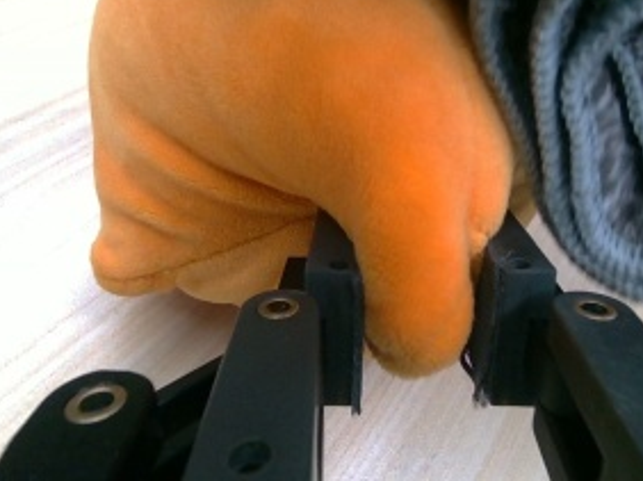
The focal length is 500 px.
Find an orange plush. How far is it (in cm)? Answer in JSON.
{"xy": [290, 96], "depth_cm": 7.2}
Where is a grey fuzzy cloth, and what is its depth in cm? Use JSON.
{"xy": [621, 80], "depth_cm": 8.3}
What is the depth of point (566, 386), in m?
0.071
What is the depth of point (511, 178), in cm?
8.4
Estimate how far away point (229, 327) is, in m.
0.155
